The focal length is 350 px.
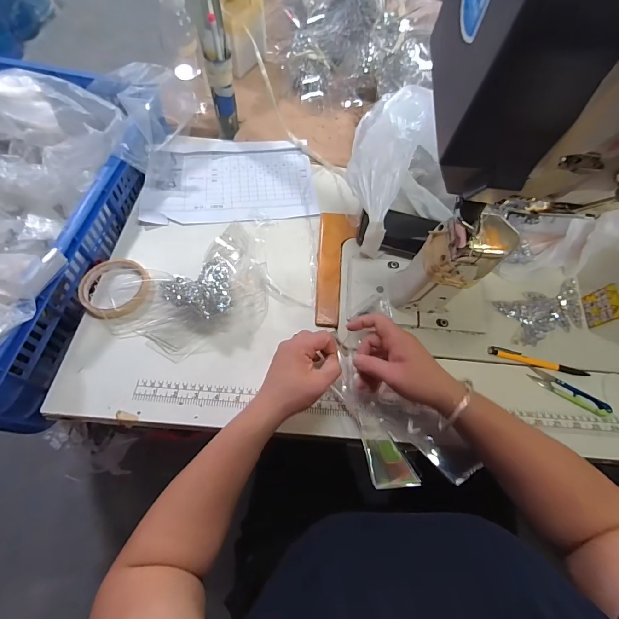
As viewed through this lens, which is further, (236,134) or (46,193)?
(236,134)

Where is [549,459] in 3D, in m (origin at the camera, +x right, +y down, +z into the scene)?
(0.227, 0.140, 0.330)

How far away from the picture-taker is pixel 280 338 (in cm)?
48.1

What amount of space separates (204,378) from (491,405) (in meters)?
0.336

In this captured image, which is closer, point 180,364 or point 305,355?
point 305,355

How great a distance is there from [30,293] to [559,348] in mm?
709

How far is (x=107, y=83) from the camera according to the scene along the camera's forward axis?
0.598 meters

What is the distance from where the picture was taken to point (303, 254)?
0.545 meters

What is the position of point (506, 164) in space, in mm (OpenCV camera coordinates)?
(123, -91, 210)

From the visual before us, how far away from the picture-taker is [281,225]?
570mm

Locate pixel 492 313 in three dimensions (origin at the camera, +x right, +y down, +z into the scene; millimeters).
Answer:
(269, 5, 505)

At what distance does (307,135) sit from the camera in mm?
697

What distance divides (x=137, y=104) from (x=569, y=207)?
62.7cm

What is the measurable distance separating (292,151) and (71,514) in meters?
1.178

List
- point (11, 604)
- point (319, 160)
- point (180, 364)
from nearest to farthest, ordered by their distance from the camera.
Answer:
point (180, 364) < point (319, 160) < point (11, 604)

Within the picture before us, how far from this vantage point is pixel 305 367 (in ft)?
1.250

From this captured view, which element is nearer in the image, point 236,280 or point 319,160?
point 236,280

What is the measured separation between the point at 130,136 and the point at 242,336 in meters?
0.383

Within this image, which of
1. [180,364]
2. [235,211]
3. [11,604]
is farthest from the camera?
[11,604]

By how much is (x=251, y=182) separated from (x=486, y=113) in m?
0.495

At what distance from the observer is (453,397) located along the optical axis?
365mm

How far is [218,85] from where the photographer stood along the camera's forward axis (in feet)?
1.868

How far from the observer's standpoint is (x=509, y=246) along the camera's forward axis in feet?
1.123
